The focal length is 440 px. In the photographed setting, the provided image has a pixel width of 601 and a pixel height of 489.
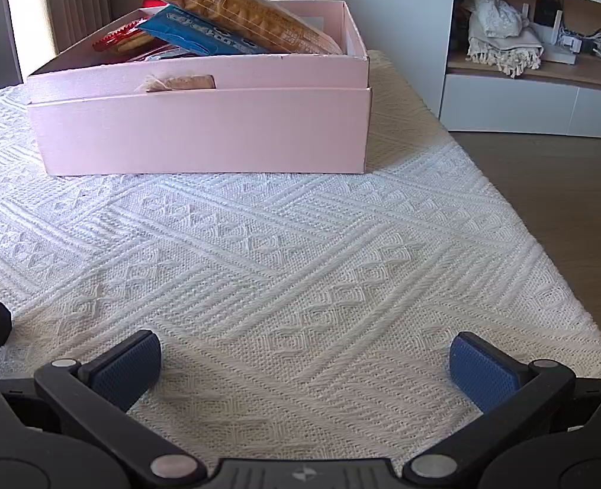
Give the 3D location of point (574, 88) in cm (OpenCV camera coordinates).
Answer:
(102.4, -57.6, 134.5)

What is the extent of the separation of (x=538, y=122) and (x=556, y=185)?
32.9cm

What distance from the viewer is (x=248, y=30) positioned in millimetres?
285

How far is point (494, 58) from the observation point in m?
1.31

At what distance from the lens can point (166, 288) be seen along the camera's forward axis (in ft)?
0.59

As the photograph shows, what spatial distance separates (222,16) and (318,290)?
0.688 ft

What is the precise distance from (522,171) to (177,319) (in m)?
1.41

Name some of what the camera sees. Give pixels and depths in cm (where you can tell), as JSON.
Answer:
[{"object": "long clear cracker pack", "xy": [234, 2]}, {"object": "blue pack", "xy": [204, 37], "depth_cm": 25.9}]

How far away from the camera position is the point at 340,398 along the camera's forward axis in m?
0.14

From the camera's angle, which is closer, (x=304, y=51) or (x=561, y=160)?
(x=304, y=51)

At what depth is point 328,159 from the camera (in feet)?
0.79

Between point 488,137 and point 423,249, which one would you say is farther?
point 488,137

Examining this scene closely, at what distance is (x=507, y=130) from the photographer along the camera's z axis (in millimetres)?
1465

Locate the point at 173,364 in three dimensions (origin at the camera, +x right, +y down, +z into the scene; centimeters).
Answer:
(-4.6, 4.3, 15.2)

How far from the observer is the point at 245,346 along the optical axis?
158mm

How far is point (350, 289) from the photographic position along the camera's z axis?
0.18 meters

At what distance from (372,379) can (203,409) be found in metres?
0.06

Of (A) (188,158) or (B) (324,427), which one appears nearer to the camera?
(B) (324,427)
